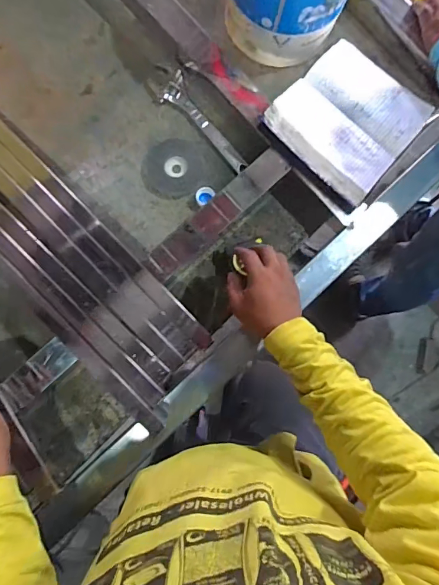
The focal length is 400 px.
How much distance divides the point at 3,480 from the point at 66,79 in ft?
2.104

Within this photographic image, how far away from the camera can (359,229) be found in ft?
2.155

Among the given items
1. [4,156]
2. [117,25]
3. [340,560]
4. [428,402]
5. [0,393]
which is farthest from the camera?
[428,402]

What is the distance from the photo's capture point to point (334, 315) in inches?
54.40

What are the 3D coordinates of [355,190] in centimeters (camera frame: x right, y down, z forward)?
(21.8, -16.4, 64.4)

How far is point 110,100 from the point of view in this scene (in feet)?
2.320

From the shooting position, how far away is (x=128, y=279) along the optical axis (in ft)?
1.975

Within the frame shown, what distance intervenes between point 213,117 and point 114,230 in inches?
10.46

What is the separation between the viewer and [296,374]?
48.9cm

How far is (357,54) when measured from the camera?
718 millimetres

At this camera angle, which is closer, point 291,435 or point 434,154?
point 291,435

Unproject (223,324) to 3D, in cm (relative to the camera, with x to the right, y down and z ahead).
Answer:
(0.8, 5.7, 72.0)

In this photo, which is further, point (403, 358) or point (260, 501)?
point (403, 358)

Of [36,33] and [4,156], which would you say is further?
[36,33]

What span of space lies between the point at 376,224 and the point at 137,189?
1.326 ft

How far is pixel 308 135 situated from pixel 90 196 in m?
0.376

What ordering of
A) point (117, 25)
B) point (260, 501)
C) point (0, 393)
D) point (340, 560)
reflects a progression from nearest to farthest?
point (340, 560) < point (260, 501) < point (0, 393) < point (117, 25)

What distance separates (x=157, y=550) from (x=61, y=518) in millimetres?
327

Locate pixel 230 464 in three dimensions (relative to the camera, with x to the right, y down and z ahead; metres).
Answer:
(0.012, 0.192, 0.447)

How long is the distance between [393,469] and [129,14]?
0.807 m

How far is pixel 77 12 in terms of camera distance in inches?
28.46

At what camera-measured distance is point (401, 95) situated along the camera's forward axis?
0.705m

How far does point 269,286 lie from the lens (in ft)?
1.718
